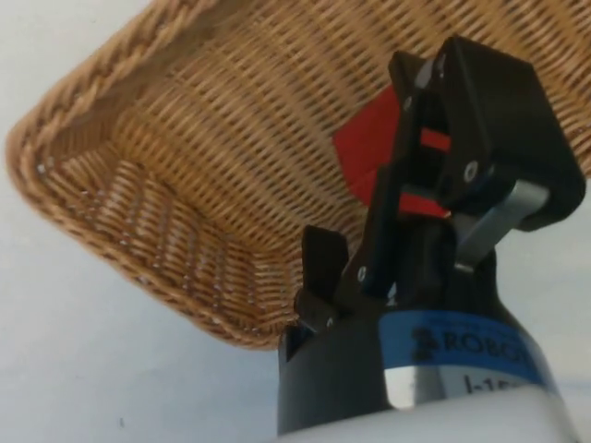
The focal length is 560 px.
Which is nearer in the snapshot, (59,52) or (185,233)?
(59,52)

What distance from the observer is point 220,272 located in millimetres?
345

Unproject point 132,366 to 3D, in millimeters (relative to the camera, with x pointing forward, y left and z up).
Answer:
(453, 132, -109)

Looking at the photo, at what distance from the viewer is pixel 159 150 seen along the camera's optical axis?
0.315 m

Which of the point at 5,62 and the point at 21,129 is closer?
the point at 21,129

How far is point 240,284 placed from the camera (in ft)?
1.165

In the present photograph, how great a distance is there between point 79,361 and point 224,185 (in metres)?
0.212

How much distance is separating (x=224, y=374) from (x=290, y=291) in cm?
14.4

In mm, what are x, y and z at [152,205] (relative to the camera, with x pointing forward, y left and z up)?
(318, 82, 15)

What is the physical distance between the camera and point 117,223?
0.298 meters

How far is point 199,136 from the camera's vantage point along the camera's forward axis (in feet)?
1.021

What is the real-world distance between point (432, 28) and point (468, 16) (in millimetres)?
18

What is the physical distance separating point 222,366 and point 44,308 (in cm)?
14.2

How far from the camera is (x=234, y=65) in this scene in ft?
0.950

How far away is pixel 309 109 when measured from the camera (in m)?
0.306

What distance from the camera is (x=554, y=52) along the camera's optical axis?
29.8cm

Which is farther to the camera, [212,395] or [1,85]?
[212,395]
